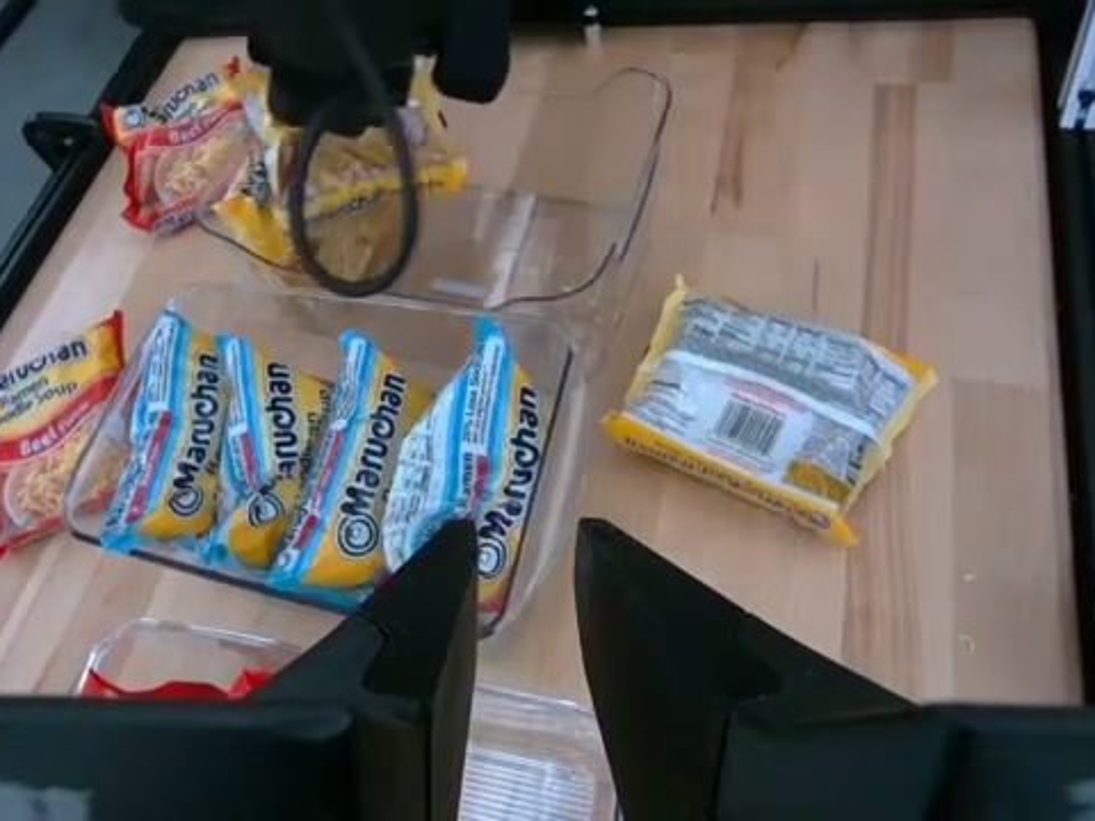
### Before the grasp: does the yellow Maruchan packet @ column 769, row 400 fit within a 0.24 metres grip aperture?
yep

